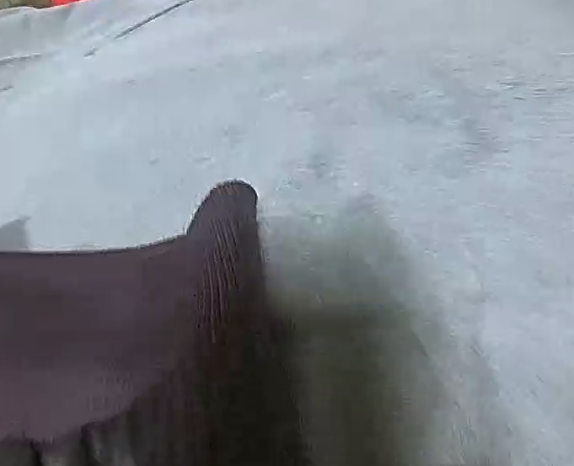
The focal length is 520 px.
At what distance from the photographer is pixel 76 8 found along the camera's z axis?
52.8 cm

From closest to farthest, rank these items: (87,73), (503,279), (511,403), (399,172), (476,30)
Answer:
(511,403) → (503,279) → (399,172) → (476,30) → (87,73)

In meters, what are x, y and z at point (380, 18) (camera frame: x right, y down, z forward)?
(0.069, -0.156, 0.349)

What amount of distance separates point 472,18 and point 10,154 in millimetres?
354

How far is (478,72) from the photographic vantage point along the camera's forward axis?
28.1 centimetres

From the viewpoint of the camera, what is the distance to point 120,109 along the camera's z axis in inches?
13.95

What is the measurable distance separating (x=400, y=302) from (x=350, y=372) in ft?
0.116

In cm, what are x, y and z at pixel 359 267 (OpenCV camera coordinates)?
(3.0, 1.4, 21.3)

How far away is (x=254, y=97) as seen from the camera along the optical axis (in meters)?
0.314

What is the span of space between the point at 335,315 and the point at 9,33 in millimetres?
522

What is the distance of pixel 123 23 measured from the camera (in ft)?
1.527

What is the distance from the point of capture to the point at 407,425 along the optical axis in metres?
0.166

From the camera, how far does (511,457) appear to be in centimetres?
15.1

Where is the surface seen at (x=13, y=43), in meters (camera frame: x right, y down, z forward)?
(-0.292, -0.230, 0.502)

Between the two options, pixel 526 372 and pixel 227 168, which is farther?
pixel 227 168

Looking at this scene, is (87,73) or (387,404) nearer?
(387,404)

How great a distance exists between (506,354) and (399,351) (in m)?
0.040

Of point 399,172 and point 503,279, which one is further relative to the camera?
point 399,172

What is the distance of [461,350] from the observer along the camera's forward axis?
18.0 cm

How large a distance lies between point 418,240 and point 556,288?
61 mm

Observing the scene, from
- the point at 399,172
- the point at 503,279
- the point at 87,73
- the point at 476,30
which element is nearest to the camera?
the point at 503,279

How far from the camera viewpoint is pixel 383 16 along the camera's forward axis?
0.350m

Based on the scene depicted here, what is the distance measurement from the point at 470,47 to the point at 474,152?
0.341ft
